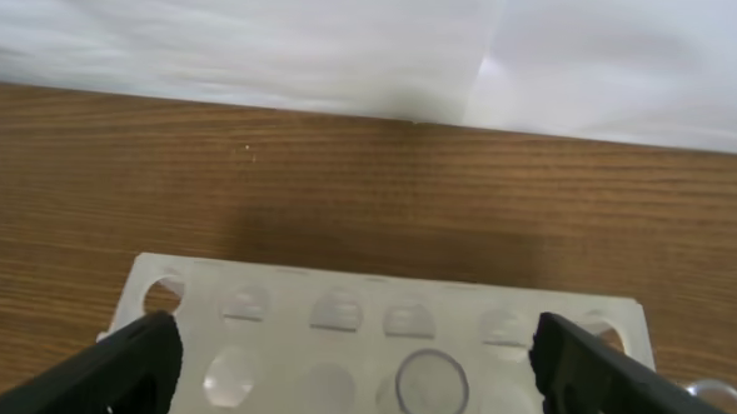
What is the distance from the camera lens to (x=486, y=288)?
14.5 cm

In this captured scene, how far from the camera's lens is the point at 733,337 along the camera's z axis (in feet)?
0.74

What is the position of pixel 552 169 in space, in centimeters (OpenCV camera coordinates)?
(12.3, -2.5, 27.7)

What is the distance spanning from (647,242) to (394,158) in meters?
0.16

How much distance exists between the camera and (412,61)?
25.0 centimetres

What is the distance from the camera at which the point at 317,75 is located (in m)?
0.27

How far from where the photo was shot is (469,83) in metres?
0.26

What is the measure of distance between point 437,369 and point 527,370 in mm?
29

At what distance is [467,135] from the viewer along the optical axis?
29.0cm

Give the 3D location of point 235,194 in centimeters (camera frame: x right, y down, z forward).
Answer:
(-8.8, -0.8, 26.9)

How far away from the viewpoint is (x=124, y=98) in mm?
309

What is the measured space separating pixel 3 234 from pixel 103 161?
0.07 m

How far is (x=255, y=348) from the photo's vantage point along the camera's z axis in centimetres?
13.7

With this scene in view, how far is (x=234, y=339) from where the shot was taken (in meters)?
0.14

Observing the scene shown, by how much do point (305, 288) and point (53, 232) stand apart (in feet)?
0.70

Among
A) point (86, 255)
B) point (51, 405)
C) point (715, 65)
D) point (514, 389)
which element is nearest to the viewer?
point (51, 405)

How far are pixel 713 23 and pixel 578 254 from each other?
0.13 meters

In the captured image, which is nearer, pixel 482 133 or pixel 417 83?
pixel 417 83

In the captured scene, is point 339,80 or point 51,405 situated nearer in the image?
point 51,405

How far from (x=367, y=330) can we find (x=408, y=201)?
0.442 feet

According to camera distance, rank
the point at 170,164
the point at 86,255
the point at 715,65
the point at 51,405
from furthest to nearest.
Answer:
the point at 170,164 > the point at 86,255 > the point at 715,65 > the point at 51,405

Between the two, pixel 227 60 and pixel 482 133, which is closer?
pixel 227 60

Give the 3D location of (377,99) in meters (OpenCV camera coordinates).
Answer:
(0.006, -0.074, 0.282)
